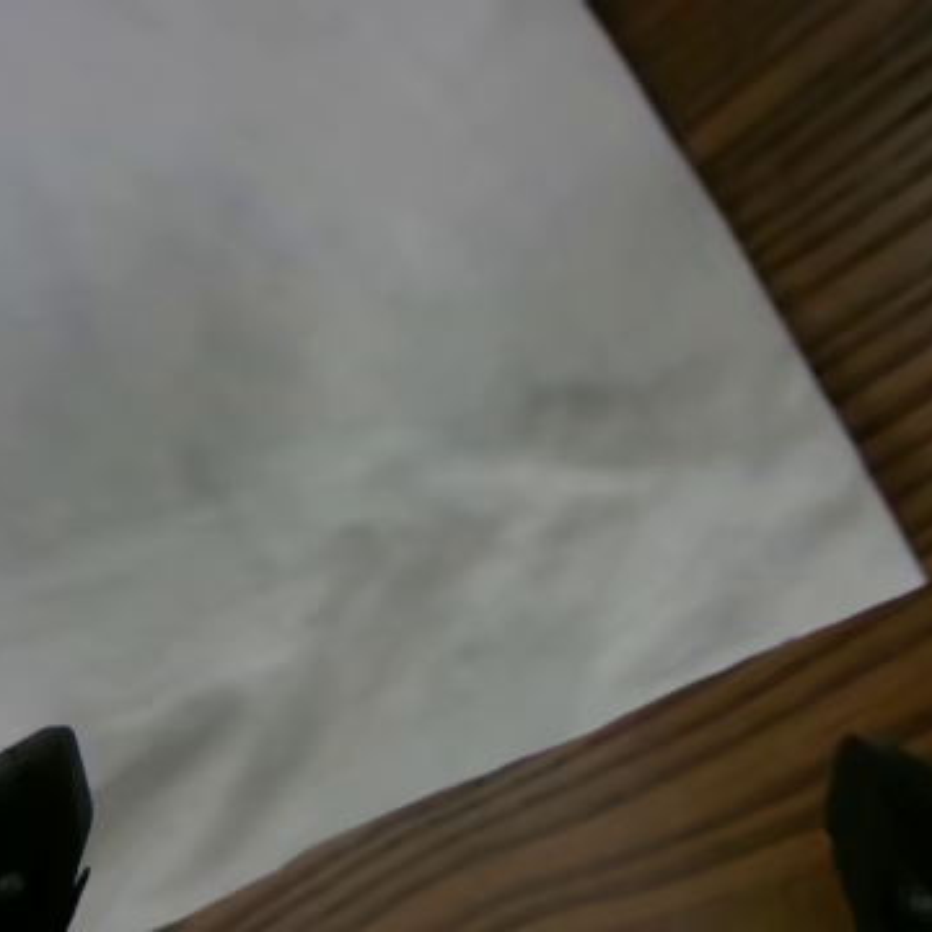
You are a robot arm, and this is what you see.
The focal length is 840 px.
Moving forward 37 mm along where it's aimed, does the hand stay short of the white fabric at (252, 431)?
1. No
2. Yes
2. Yes
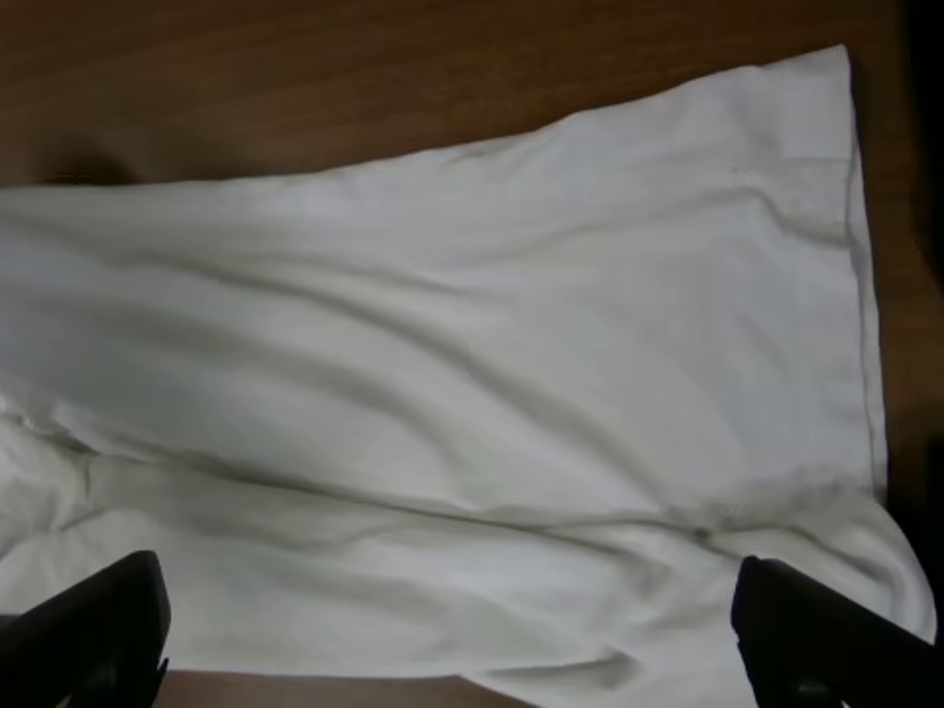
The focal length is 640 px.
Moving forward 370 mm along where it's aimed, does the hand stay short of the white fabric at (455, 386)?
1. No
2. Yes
1. No
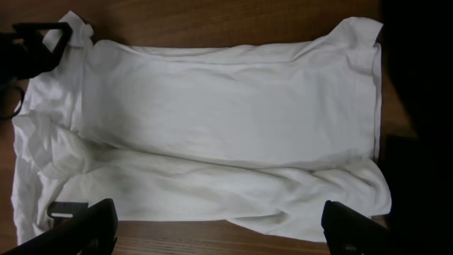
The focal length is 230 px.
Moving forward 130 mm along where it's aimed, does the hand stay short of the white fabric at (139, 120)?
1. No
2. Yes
2. Yes
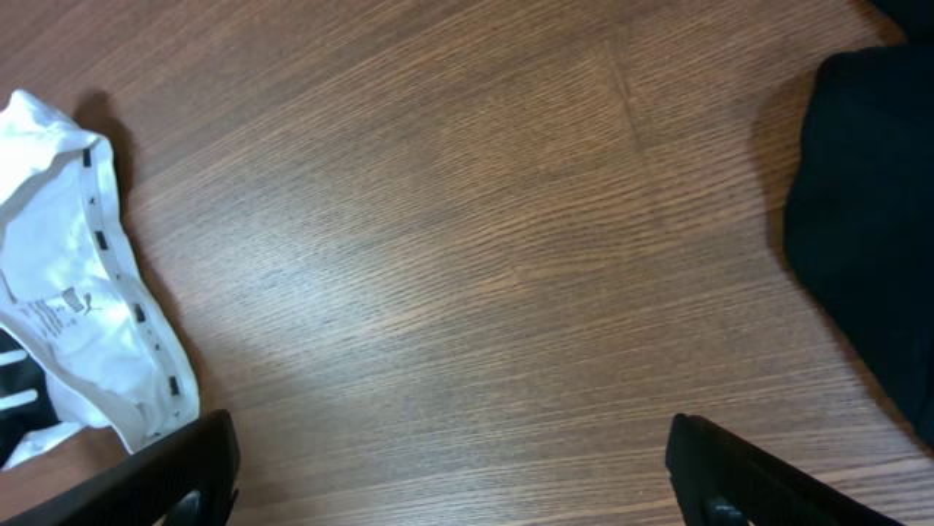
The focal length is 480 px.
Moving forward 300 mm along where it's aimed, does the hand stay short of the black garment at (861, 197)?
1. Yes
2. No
2. No
